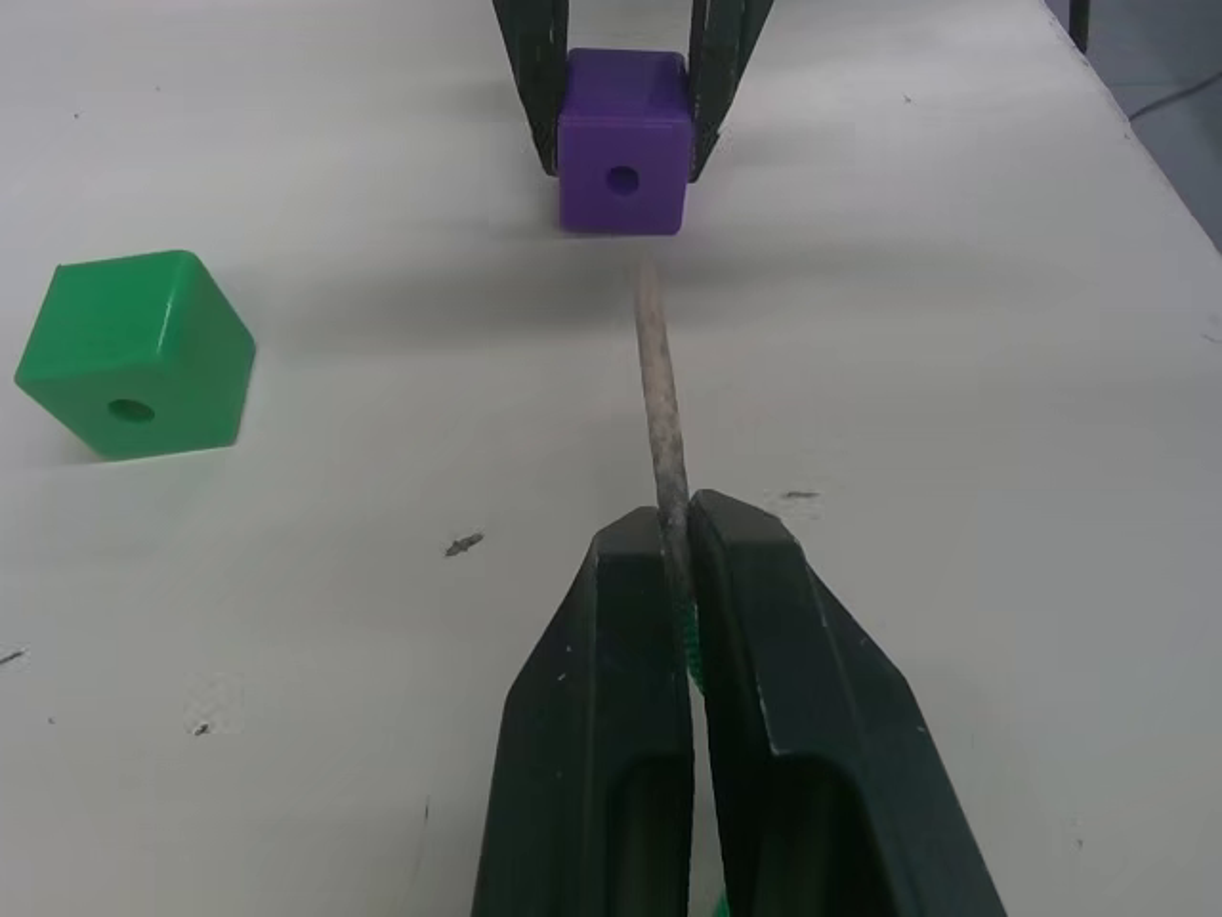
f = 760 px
To end up at the small purple cube block located at (625, 115), should the green block located at (138, 354) be nudged left or right?
A) left
B) right
=> B
Is the small purple cube block located at (625, 115) less broad than 66 mm?
A) Yes
B) No
=> A
The small purple cube block located at (625, 115) won't move. To reach it, does the green block located at (138, 354) go up or down in the image?
A) up
B) down
=> A
